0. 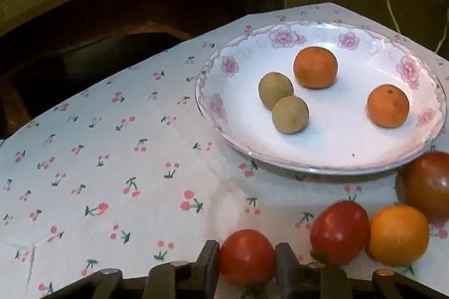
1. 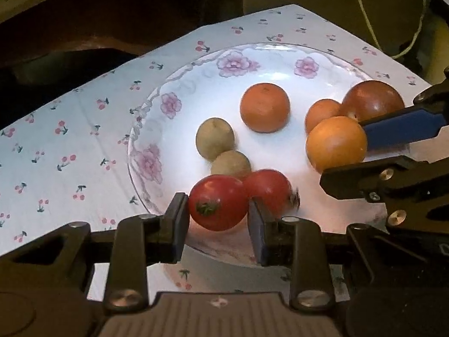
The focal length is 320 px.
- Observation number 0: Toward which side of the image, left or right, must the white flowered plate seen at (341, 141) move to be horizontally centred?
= left
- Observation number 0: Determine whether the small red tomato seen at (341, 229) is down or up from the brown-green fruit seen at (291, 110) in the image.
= down
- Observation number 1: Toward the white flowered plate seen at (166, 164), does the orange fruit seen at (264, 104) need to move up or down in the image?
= down
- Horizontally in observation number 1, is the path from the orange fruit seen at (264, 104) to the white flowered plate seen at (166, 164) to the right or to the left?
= left
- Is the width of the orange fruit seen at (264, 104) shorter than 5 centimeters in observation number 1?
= Yes.
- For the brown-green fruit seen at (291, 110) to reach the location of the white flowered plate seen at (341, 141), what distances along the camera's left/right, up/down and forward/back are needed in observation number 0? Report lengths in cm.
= right: 3.4, then down: 1.9, then forward: 0.4
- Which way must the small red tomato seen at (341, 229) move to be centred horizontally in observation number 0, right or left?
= left
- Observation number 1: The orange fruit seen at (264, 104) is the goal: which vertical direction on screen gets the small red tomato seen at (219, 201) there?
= up
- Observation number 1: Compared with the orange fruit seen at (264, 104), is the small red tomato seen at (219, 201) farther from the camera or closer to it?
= closer
